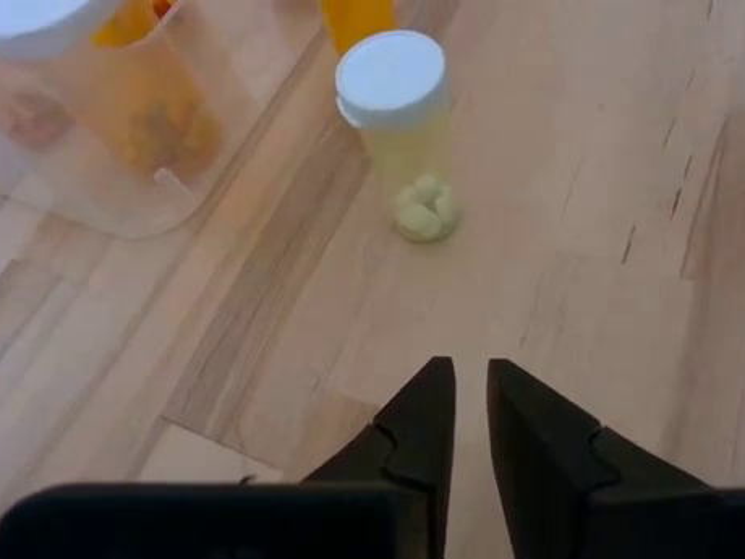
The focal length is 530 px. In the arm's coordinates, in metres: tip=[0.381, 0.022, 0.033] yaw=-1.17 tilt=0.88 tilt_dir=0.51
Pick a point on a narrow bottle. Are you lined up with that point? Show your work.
Narrow bottle: pixel (399, 125)
Where the gripper would land if lowered vertically: (486, 437)
Offset right in the picture ≈ -0.015 m
Offset up in the picture ≈ 0.057 m
Picture right, in the arm's axes = (cos(yaw), sin(yaw)) = (cos(-1.17), sin(-1.17)) = (0.390, -0.921)
Picture up, in the arm's axes = (-sin(yaw), cos(yaw)) = (0.921, 0.390)
Move = offset right × picture right + offset up × picture up = -0.015 × (0.390, -0.921) + 0.057 × (0.921, 0.390) = (0.047, 0.036) m
Target = tip + move = (0.381, 0.022) + (0.047, 0.036) = (0.428, 0.058) m
Length of the move = √(0.047² + 0.036²) = 0.059 m
Lined up (within 0.02 m)? 0.059 ≥ 0.02, so no
